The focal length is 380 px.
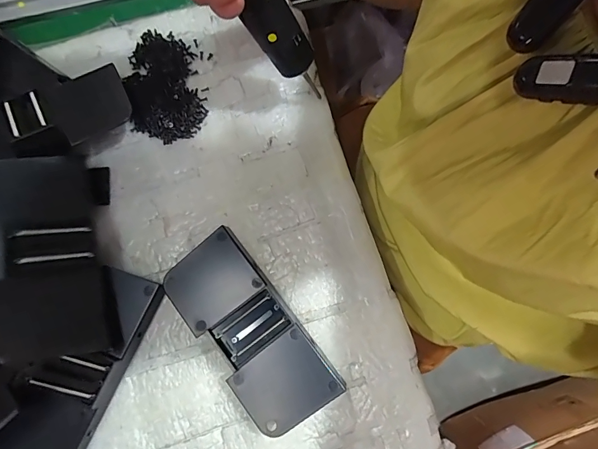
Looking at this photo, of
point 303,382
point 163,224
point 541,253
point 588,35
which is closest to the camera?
point 588,35

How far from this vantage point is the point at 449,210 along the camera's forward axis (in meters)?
0.240

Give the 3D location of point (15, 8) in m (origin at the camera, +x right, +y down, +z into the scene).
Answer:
(-0.297, -0.226, 0.399)

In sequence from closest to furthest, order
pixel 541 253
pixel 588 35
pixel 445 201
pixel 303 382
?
pixel 588 35
pixel 541 253
pixel 445 201
pixel 303 382

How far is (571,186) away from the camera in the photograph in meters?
0.184

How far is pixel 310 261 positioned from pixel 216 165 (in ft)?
0.411

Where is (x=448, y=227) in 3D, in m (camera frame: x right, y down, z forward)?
(0.095, 0.002, 0.244)

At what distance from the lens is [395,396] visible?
0.317 m

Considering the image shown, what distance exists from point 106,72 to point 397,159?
0.918 feet

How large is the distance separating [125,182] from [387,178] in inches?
9.41

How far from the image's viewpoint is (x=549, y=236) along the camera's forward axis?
0.623 ft

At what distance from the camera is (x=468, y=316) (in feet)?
1.106

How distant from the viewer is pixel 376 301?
33.5 centimetres

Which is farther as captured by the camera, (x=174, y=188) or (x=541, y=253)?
(x=174, y=188)

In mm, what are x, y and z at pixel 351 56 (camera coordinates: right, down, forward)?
(148, -480, 1102)

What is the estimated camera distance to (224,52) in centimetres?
38.6

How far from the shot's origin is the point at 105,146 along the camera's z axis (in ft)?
1.188

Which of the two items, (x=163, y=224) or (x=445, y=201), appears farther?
(x=163, y=224)

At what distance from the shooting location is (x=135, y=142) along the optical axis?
36.6 cm

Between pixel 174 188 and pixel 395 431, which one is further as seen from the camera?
pixel 174 188

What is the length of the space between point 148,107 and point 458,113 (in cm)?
27.9

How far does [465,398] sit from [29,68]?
1.210 m

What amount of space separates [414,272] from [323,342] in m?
0.115
